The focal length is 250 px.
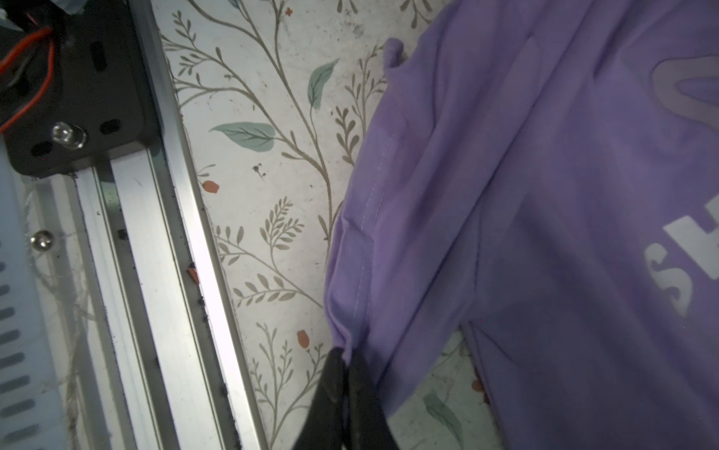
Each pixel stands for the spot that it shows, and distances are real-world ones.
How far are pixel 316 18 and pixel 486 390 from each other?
203mm

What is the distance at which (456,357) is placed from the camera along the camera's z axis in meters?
0.128

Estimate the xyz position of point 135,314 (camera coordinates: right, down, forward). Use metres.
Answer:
(-0.110, 0.046, 0.131)

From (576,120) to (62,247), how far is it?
26.7 centimetres

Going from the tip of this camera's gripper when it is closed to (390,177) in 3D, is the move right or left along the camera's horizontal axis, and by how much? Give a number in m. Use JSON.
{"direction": "right", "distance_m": 0.023}

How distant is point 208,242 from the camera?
132 mm

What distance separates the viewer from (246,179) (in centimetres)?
13.4

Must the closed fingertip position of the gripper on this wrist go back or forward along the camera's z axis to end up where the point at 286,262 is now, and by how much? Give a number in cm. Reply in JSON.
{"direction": "forward", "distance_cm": 3.7}

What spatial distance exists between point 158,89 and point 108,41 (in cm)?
3.0

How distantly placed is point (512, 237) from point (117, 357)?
207 mm

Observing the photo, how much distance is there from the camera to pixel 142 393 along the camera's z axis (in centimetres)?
12.7

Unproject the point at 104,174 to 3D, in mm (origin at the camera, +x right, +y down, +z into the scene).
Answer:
(-131, -23, 136)

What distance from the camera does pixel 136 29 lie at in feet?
0.455

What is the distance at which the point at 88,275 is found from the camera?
5.08 inches

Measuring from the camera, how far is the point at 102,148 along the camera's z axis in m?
0.126

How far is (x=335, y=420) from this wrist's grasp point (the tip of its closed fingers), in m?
0.032

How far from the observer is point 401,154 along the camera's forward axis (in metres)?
0.129

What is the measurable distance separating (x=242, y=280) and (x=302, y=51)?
12.0cm

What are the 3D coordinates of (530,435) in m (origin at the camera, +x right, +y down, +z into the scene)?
(0.090, 0.099, 0.124)

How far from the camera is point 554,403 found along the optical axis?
124mm

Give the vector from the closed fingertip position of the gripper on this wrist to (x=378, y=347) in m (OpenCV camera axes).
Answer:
(0.014, 0.001, 0.014)
